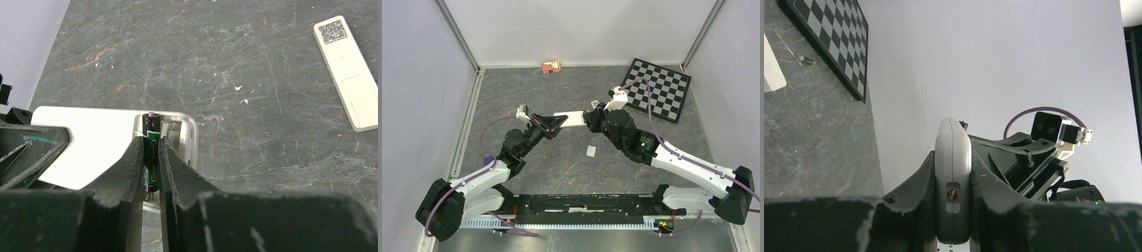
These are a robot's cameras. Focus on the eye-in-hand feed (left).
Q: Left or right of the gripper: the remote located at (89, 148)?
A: Left, as far as I can tell.
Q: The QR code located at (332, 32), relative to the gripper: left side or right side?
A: Hmm, right.
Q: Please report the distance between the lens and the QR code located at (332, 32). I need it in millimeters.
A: 348 mm.
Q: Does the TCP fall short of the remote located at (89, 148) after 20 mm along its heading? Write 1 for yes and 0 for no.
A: 0
